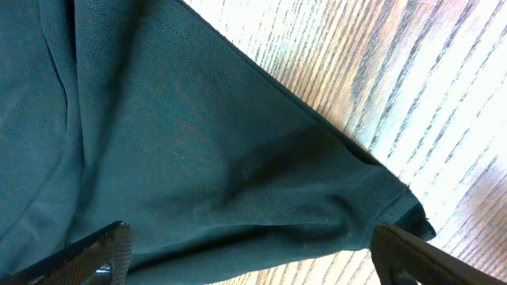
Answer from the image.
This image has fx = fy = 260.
<question>Would you need to slide right to line up with the fabric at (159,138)?</question>
<answer>No.</answer>
<question>The fabric: still ahead of the fingertips after they advance 6in in the direction they face?</question>
<answer>No.</answer>
